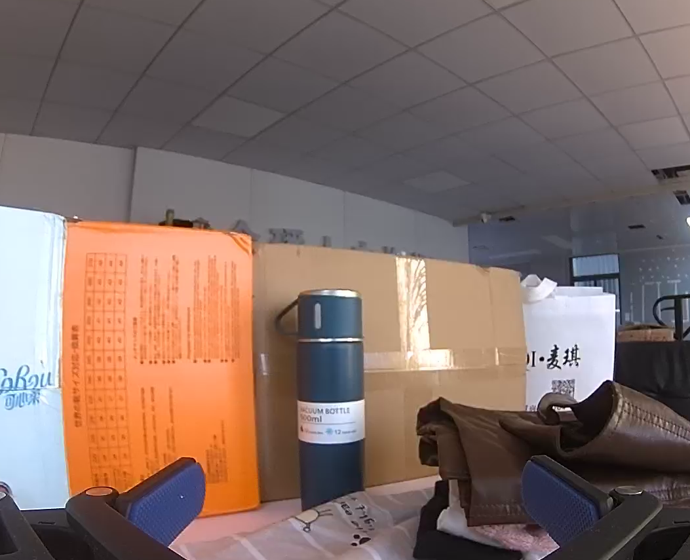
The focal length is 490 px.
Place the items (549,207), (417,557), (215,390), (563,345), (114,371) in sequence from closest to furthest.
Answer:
1. (417,557)
2. (114,371)
3. (215,390)
4. (563,345)
5. (549,207)

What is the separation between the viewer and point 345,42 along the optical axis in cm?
267.5

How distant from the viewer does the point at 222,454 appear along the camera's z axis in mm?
450

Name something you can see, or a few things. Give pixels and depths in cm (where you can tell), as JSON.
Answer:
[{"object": "cardboard box", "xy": [429, 337], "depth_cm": 60.7}, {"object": "printed cloth", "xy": [298, 553]}]

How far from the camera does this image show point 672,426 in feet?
0.836

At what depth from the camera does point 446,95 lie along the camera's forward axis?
129.22 inches

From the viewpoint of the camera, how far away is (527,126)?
3633mm

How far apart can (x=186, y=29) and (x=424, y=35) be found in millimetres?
1349

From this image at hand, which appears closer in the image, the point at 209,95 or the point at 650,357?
the point at 650,357

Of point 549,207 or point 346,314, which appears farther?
point 549,207

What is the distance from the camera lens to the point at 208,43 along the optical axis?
8.525 feet

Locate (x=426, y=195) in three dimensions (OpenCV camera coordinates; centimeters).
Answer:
(91.8, -97.0, 547.7)

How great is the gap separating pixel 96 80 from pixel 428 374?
126.32 inches

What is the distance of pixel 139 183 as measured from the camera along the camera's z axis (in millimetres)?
3920

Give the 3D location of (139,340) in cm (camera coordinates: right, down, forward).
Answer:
(-19.2, 5.3, 42.7)

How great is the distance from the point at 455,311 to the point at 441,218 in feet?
18.900

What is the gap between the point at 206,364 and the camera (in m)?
0.459

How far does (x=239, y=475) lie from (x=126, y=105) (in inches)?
136.62
